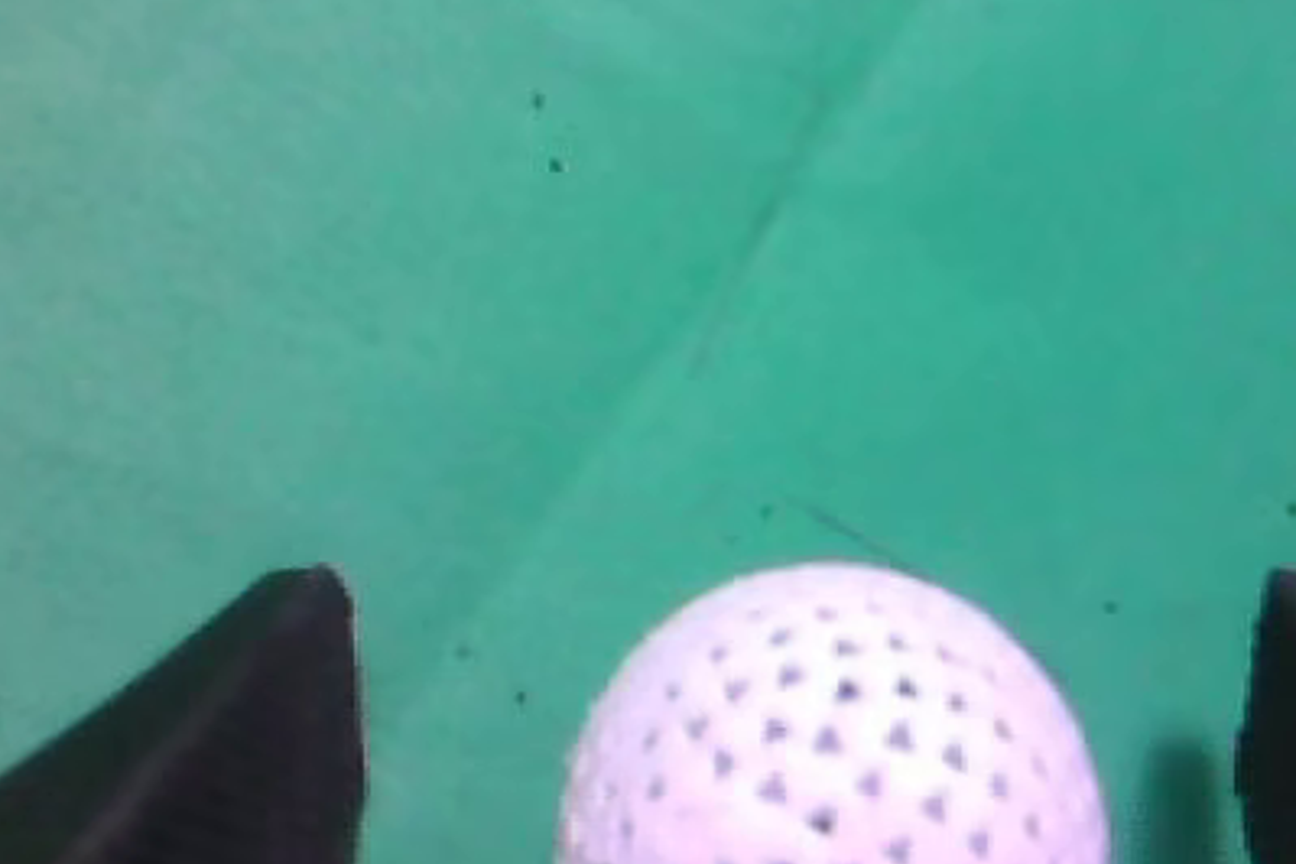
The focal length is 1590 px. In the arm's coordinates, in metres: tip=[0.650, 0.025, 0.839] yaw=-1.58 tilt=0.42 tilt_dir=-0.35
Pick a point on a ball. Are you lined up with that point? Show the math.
Ball: pixel (833, 846)
Where the gripper would land: (815, 695)
Offset right in the image: about -0.002 m
Offset up in the image: about -0.005 m
Image right, in the arm's axes = (cos(yaw), sin(yaw)) = (cos(-1.58), sin(-1.58)) = (-0.009, -1.000)
Image up, in the arm's axes = (-sin(yaw), cos(yaw)) = (1.000, -0.009)
Move = offset right * image right + offset up * image up = -0.002 * (-0.009, -1.000) + (-0.005) * (1.000, -0.009) = (-0.005, 0.002) m
Target = tip + move = (0.650, 0.025) + (-0.005, 0.002) = (0.645, 0.027) m
Distance to move = sqrt((-0.005)^2 + 0.002^2) = 0.005 m
Lined up (within 0.02 m)? 0.005 < 0.02, so yes
